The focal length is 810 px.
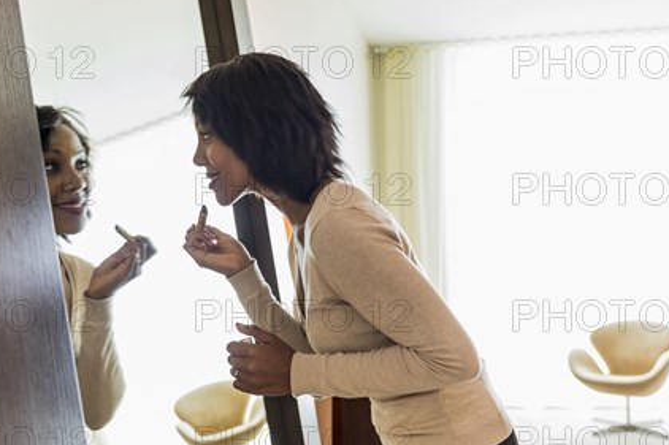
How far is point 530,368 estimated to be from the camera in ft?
18.0

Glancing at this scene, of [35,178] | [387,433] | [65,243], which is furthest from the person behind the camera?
[387,433]

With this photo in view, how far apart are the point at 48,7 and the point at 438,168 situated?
4.96m

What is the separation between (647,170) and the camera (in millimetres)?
5406

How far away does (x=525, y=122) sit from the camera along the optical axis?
556cm

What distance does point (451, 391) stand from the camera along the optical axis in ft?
3.83

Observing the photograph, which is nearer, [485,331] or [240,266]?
[240,266]

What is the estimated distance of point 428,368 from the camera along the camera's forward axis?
102 centimetres

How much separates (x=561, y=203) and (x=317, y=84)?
2815 mm

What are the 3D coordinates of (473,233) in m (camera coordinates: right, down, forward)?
(0.96, 0.08, 5.62)

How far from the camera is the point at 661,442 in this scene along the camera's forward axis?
14.2 feet

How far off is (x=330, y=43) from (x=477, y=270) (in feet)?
7.81

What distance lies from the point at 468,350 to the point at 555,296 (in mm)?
4690

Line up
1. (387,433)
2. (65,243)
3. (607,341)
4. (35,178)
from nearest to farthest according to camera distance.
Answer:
(35,178) → (65,243) → (387,433) → (607,341)

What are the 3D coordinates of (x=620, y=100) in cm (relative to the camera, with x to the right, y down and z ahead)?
(193, -82, 545)

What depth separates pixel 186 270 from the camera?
1208 millimetres

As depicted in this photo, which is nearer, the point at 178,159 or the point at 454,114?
the point at 178,159

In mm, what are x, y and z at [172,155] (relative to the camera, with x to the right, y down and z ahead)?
(-236, -97, 1189)

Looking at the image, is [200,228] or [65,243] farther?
[200,228]

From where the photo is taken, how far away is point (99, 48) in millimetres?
943

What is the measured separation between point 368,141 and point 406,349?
4.37 m

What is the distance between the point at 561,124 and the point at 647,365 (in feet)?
5.59

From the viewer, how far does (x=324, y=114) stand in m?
1.18
